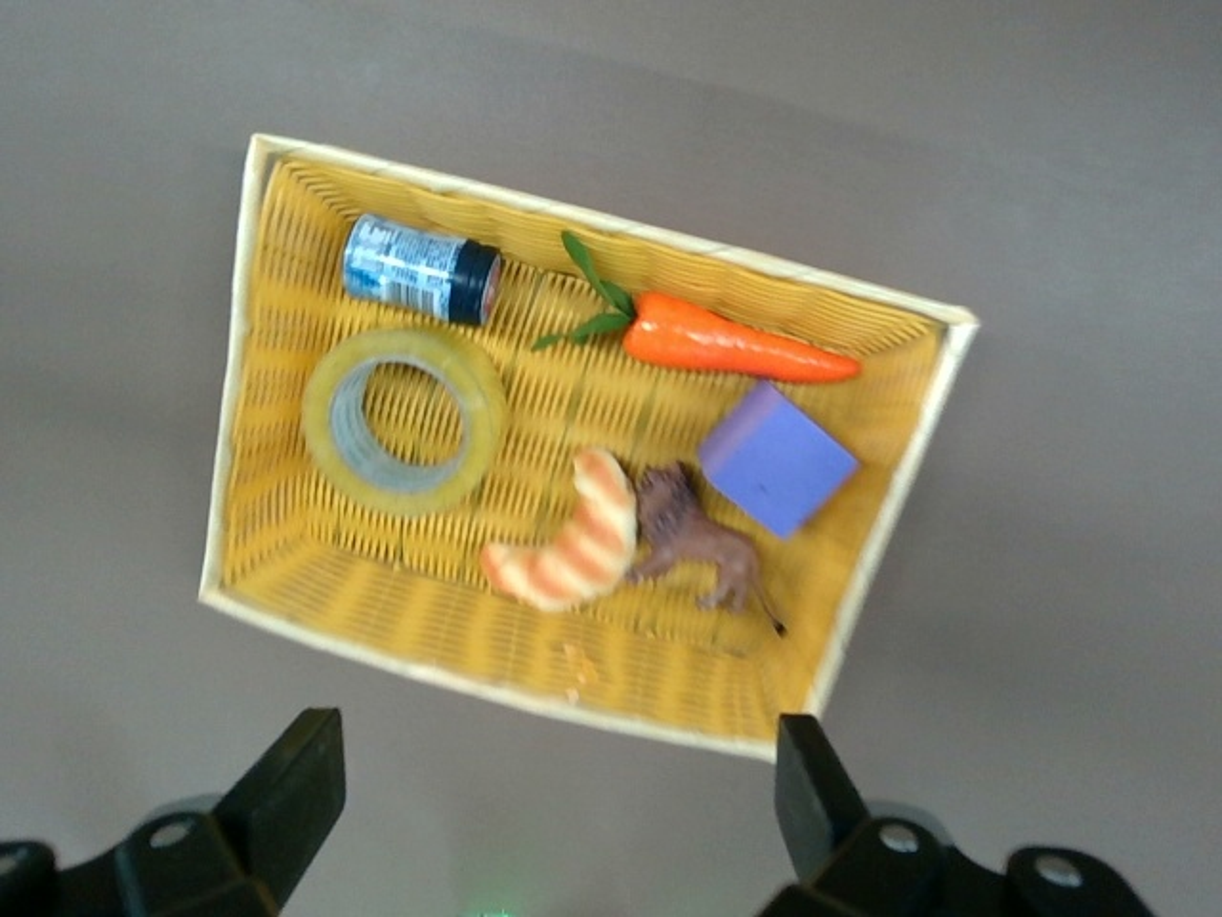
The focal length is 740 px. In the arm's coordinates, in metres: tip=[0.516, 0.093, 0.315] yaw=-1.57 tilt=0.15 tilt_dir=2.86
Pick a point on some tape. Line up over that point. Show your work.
Tape: at (401, 488)
Spot straight below the gripper: (613, 428)
Offset right in the image ≈ -0.126 m
Offset up in the image ≈ -0.027 m
Image right, in the arm's axes = (cos(yaw), sin(yaw)) = (cos(-1.57), sin(-1.57)) = (0.001, -1.000)
Image up, in the arm's axes = (-sin(yaw), cos(yaw)) = (1.000, 0.001)
Move = offset right × image right + offset up × image up = -0.126 × (0.001, -1.000) + (-0.027) × (1.000, 0.001) = (-0.027, 0.126) m
New position = tip + move = (0.516, 0.093) + (-0.027, 0.126) = (0.489, 0.219) m
Distance to move = √((-0.027)² + 0.126²) = 0.129 m
Lined up to begin with (within 0.02 m)? 0.129 ≥ 0.02, so no
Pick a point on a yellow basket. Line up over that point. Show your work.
Yellow basket: at (384, 591)
Spot straight below the gripper: (613, 428)
Offset right in the image ≈ -0.142 m
Offset up in the image ≈ -0.092 m
Image right, in the arm's axes = (cos(yaw), sin(yaw)) = (cos(-1.57), sin(-1.57)) = (0.001, -1.000)
Image up, in the arm's axes = (-sin(yaw), cos(yaw)) = (1.000, 0.001)
Move = offset right × image right + offset up × image up = -0.142 × (0.001, -1.000) + (-0.092) × (1.000, 0.001) = (-0.092, 0.142) m
New position = tip + move = (0.516, 0.093) + (-0.092, 0.142) = (0.424, 0.235) m
Distance to move = √((-0.092)² + 0.142²) = 0.169 m
Lined up to begin with (within 0.02 m)? 0.169 ≥ 0.02, so no
